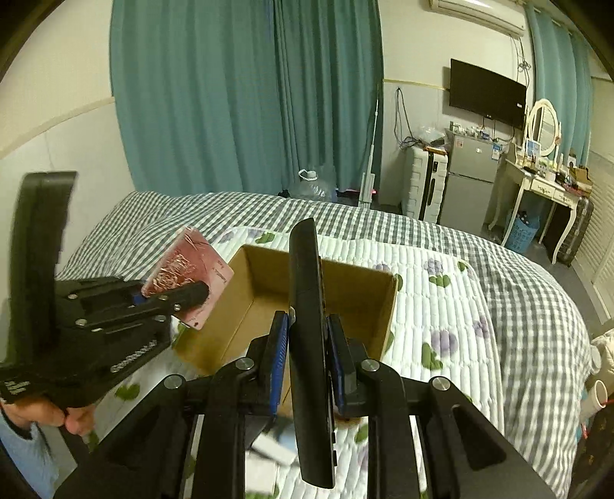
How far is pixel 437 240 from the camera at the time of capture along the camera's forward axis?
47.5 centimetres

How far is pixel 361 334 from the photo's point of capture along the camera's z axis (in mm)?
339

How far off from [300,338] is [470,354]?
30.8 cm

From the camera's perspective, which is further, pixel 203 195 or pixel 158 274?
pixel 203 195

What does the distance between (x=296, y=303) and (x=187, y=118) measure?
4.438ft

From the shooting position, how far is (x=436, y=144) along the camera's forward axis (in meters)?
1.354

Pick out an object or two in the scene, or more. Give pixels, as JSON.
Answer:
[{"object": "box", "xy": [380, 303]}]

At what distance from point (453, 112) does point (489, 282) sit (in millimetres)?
1837

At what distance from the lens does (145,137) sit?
80.6cm

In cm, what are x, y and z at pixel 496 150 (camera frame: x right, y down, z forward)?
(137.6, -77.5, 116.1)

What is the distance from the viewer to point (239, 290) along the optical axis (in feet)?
1.158

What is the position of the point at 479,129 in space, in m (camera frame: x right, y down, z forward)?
(1.398, -1.043, 1.320)

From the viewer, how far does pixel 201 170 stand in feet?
4.097

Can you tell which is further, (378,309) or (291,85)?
(291,85)

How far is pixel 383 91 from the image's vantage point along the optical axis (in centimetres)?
154.3

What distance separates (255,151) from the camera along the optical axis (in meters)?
1.680

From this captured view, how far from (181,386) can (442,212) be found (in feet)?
6.357

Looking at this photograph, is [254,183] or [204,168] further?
[254,183]
